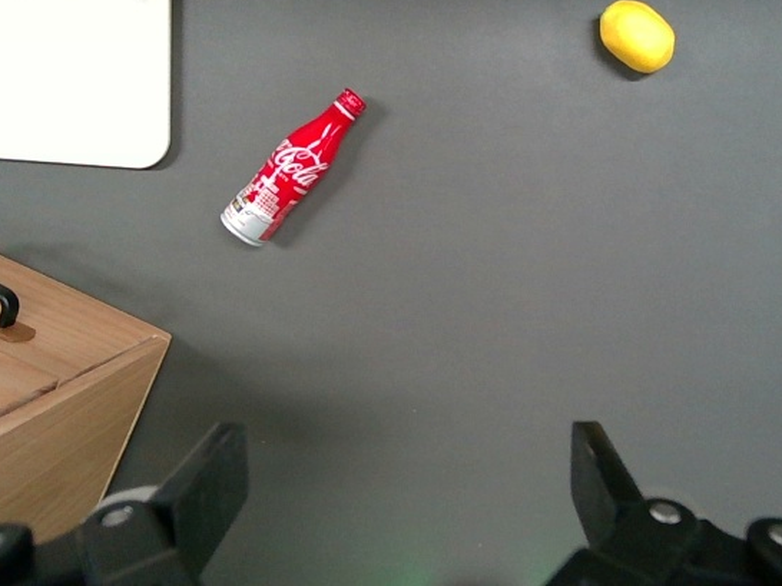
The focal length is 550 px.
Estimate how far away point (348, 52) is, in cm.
58.2
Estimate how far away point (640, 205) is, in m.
0.594
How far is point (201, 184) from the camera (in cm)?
59.8
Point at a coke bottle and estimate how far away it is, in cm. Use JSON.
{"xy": [291, 171], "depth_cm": 54.0}
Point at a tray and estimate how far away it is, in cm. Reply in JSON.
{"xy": [59, 27], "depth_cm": 58.0}
